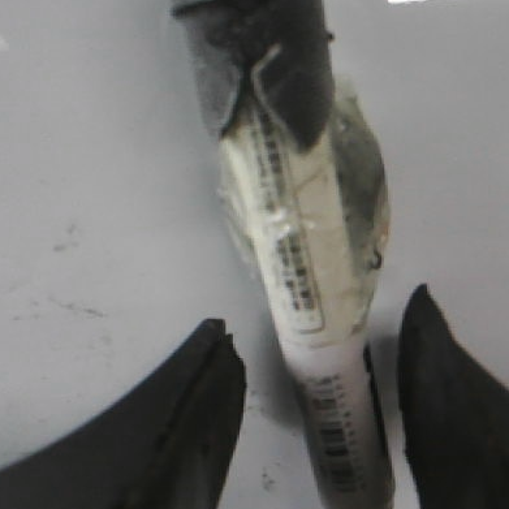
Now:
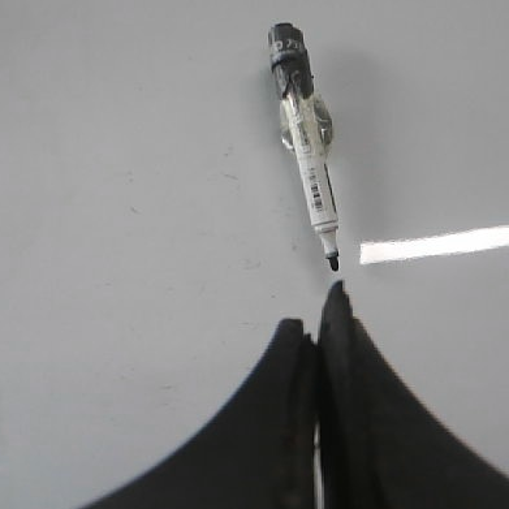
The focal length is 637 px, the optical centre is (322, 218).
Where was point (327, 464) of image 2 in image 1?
on the gripper
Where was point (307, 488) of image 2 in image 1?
on the gripper
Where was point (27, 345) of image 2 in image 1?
out of view
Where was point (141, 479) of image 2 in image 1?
on the gripper
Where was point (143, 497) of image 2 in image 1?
on the gripper
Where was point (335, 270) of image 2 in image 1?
out of view
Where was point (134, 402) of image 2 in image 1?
out of view
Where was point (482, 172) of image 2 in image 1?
out of view
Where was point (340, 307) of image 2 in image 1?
on the gripper
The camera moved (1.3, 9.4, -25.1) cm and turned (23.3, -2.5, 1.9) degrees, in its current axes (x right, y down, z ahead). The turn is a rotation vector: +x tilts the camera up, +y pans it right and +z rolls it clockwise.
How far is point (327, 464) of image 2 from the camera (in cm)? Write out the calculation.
Match in image 1: it moves with the camera, so can't triangulate
Estimated depth ≈ 10.1 cm
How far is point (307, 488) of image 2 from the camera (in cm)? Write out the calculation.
Match in image 1: it moves with the camera, so can't triangulate
Estimated depth ≈ 7.5 cm
